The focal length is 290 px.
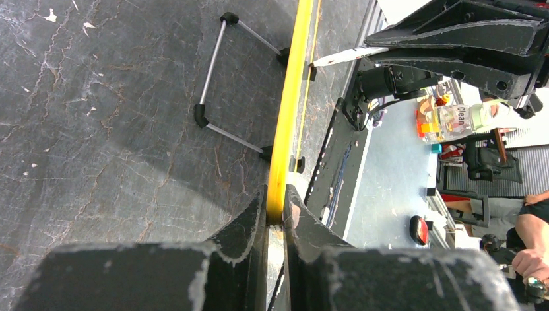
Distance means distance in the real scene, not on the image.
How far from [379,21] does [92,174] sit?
75.2cm

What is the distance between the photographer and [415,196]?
78.7cm

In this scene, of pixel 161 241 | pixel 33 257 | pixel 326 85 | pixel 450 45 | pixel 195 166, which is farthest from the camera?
pixel 326 85

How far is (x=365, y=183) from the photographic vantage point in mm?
579

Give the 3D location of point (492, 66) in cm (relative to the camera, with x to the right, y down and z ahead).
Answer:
(16.5, -6.8, 21.1)

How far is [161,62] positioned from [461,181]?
11.569 feet

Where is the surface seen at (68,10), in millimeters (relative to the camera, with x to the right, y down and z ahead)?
(-169, -120, 236)

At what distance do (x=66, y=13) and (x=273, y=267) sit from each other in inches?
11.37

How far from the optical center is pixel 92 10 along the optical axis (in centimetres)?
24.8

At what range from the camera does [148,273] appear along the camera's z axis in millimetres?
34

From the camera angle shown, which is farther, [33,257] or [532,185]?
[532,185]

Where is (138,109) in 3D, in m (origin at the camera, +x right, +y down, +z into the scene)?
(-0.128, -0.043, 0.268)

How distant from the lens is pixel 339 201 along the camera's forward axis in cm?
50.2

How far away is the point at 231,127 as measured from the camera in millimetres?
348

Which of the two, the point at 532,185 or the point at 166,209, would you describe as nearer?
the point at 166,209

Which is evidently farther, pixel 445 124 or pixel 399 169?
pixel 445 124

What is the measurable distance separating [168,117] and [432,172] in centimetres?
90.6

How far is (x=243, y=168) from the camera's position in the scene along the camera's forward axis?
35.4 centimetres

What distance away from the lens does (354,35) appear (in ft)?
2.040

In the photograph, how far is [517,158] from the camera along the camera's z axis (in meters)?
2.730

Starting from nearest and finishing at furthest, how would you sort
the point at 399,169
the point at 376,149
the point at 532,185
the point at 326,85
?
1. the point at 326,85
2. the point at 376,149
3. the point at 399,169
4. the point at 532,185

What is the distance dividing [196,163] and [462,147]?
3.766 meters

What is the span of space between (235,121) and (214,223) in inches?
4.85
